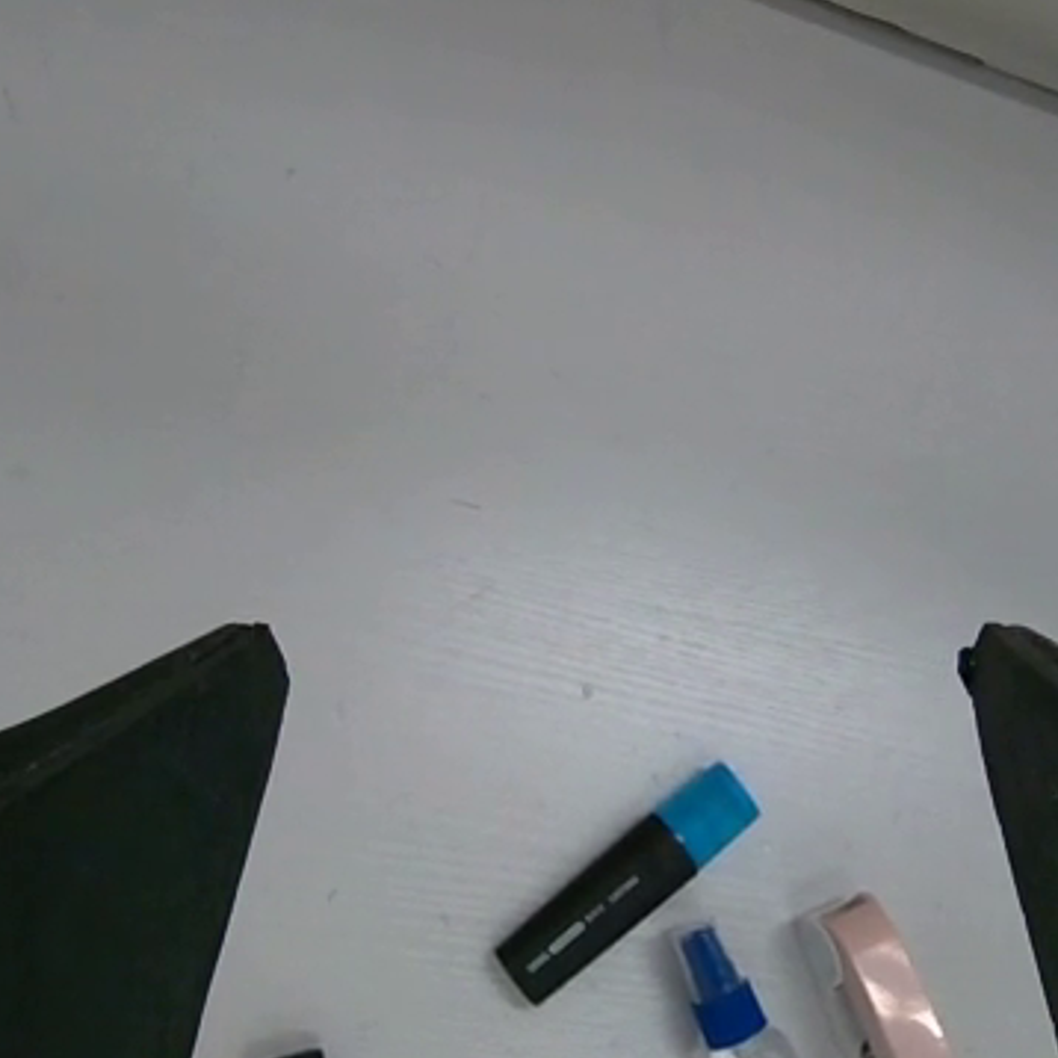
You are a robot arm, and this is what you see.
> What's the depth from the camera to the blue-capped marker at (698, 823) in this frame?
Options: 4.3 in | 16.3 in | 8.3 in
16.3 in
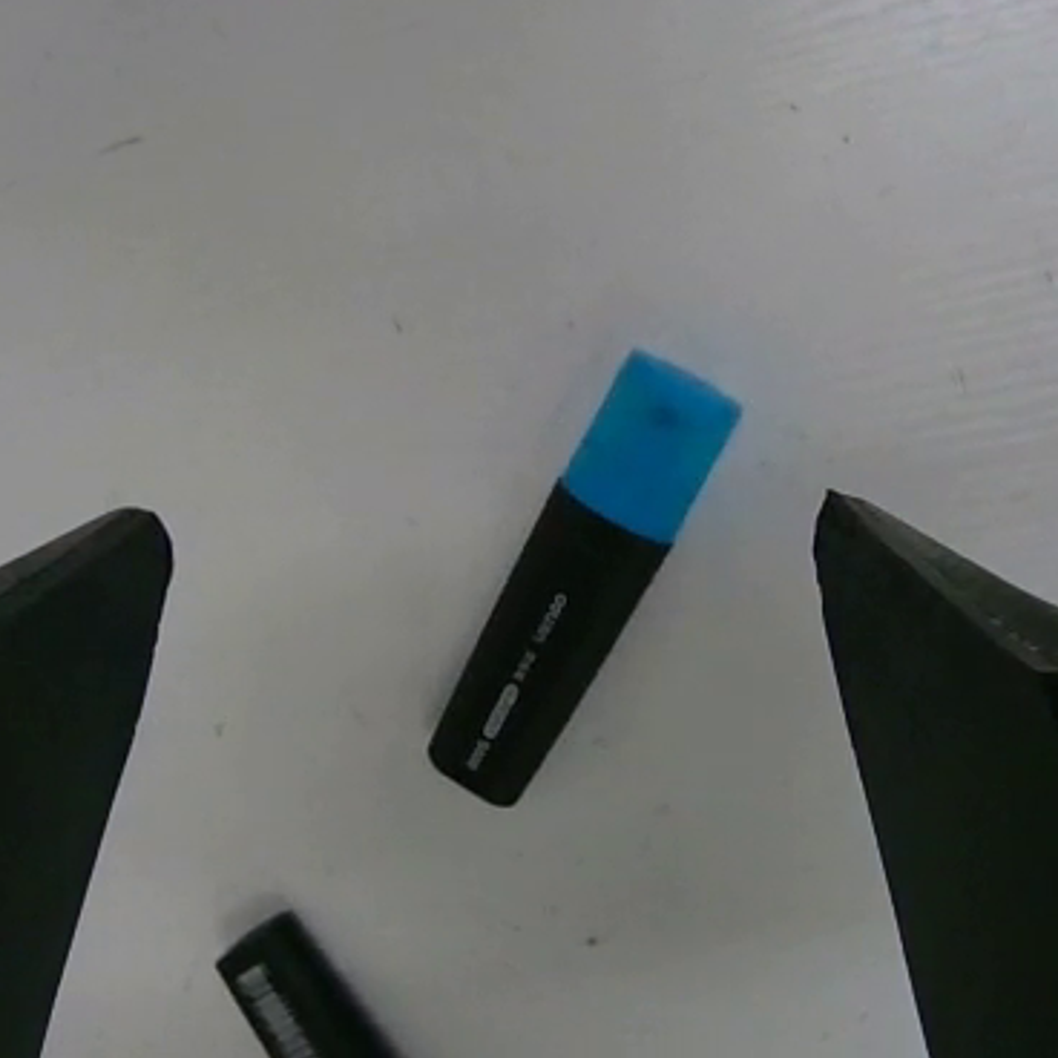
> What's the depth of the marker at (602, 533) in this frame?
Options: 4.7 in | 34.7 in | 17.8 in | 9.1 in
9.1 in
